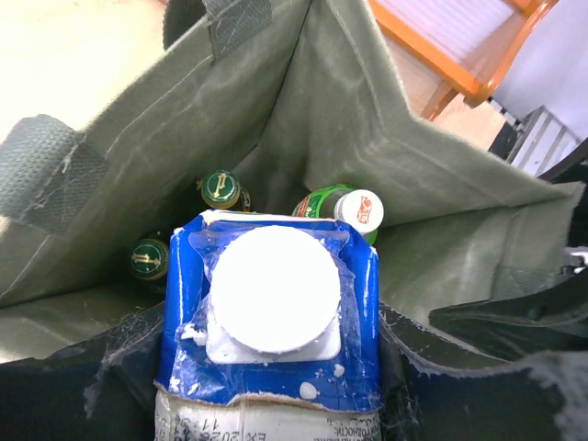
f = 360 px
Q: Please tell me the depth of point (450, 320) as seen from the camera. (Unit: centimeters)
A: approx. 19.9cm
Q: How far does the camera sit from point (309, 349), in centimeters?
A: approx. 7.9cm
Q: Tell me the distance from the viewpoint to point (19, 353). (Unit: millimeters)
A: approx. 131mm
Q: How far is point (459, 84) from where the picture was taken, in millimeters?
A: approx. 343mm
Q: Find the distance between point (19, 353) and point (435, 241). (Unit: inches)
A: approx. 9.8in
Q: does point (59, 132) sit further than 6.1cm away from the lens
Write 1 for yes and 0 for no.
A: 1
